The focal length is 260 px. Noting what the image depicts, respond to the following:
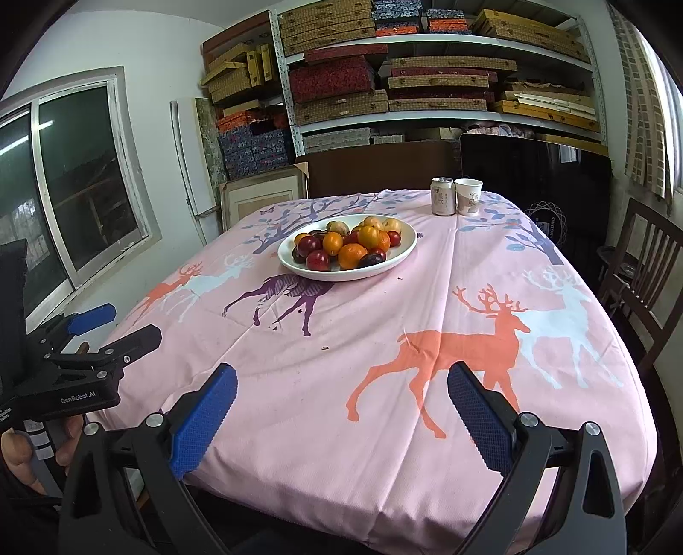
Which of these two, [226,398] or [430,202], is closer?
[226,398]

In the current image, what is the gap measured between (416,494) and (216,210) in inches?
74.31

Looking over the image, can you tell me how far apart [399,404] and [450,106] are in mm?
1428

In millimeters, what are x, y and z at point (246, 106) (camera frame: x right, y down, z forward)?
(-666, -1270, 1392)

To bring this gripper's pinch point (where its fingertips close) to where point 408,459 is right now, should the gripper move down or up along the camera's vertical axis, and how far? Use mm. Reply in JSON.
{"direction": "down", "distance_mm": 93}

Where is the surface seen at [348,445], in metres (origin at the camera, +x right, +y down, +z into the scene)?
(0.005, 0.126, 0.188)

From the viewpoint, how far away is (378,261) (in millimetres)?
386

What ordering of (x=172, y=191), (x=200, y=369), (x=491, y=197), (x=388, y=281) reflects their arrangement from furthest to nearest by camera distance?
(x=172, y=191) > (x=491, y=197) > (x=388, y=281) > (x=200, y=369)

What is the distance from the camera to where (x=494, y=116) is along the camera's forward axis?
99.3cm

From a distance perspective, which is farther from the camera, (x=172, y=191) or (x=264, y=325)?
(x=172, y=191)

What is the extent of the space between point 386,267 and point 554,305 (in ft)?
0.848

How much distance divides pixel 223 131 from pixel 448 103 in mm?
1471

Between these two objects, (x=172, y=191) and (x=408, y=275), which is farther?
(x=172, y=191)

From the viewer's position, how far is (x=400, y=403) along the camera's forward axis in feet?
0.711

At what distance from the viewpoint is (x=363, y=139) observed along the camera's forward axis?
1308mm

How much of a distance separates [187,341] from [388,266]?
0.326 metres

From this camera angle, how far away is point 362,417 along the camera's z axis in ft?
0.692

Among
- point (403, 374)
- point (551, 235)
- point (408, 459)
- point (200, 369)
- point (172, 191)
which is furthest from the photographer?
point (172, 191)

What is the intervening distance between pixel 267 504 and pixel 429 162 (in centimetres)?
145.6

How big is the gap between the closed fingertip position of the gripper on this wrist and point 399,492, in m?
0.116

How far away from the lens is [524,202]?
3.488ft

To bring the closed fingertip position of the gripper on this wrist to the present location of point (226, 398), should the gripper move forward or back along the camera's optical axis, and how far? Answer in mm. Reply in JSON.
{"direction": "back", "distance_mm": 34}

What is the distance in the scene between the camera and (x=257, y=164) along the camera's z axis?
1563 mm

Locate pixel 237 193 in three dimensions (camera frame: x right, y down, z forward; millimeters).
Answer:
(-690, -639, 1544)

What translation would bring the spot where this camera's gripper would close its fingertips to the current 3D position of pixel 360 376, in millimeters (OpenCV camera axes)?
(16, 49, 124)

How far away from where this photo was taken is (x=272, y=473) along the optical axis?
0.170 meters

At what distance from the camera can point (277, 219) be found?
2.536ft
